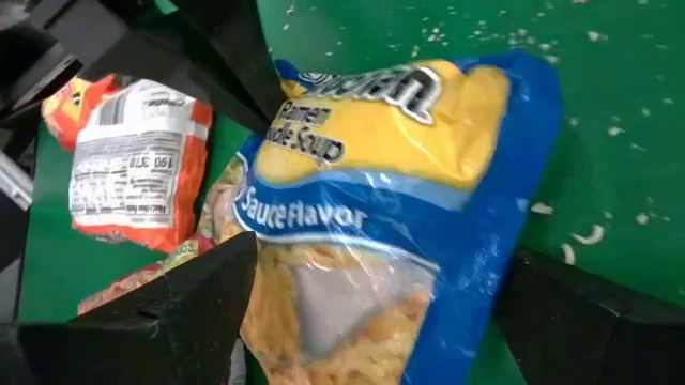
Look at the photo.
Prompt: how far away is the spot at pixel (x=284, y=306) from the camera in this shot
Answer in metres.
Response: 0.097

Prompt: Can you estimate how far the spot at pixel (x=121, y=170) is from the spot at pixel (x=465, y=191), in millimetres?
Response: 190

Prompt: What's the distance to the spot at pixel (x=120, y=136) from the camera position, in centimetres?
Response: 20.1

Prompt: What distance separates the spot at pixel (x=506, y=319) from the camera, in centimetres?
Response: 9.0

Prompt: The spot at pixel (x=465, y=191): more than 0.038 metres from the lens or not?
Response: Yep

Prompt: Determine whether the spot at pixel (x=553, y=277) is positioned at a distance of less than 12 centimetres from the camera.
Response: Yep

